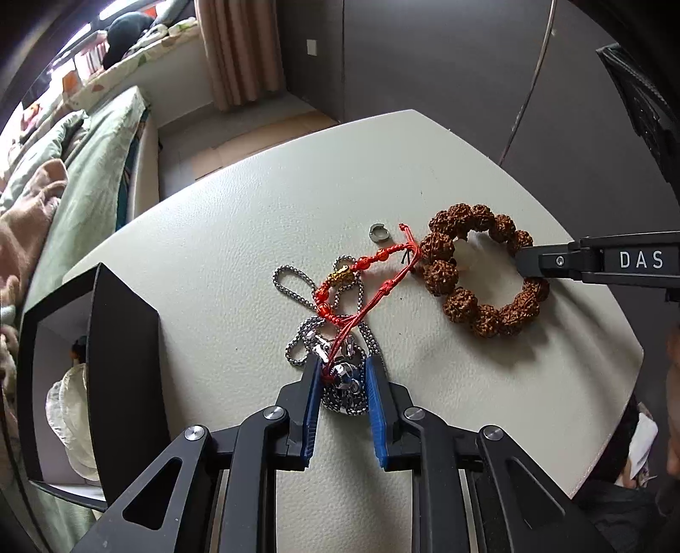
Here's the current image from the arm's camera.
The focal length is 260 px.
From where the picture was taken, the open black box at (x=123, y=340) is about 94 mm away.
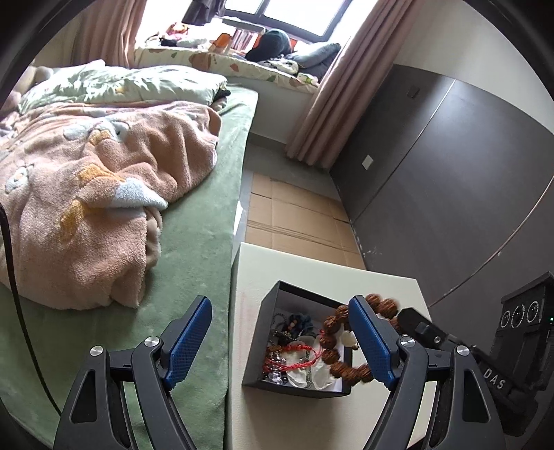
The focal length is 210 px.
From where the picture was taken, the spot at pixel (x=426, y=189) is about 811 mm away.
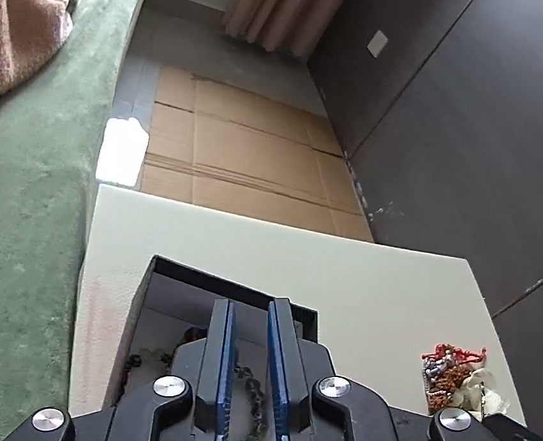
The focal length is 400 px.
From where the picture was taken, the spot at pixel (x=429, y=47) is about 1049 mm away.
